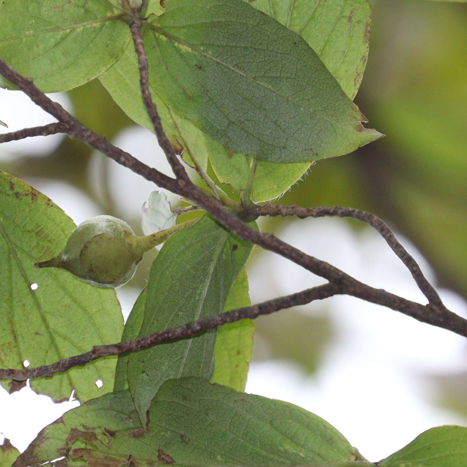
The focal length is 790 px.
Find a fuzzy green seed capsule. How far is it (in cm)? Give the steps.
Position in the image: (106, 251)
Edge pixels: (36, 266), (194, 220)
Span in the image = √((194 - 36)² + (266 - 220)²) = 165 px
True span ≈ 2.3 cm
Distance = focal length × true span / span in the image = 790 × 2.3 / 165 = 11.0 cm
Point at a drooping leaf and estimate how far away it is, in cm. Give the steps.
Position in the image: (183, 302)
Edge pixels: (140, 417), (217, 223)
Span in the image = √((217 - 140)² + (417 - 223)²) = 209 px
True span ≈ 2.9 cm
Distance = focal length × true span / span in the image = 790 × 2.9 / 209 = 11.0 cm
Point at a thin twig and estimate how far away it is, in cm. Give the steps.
Position in the image: (362, 218)
Edge pixels: (255, 205), (442, 305)
Span in the image = √((442 - 255)² + (305 - 205)²) = 212 px
True span ≈ 2.5 cm
Distance = focal length × true span / span in the image = 790 × 2.5 / 212 = 9.3 cm
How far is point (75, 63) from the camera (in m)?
0.104
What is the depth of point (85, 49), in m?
0.104
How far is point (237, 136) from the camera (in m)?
0.104
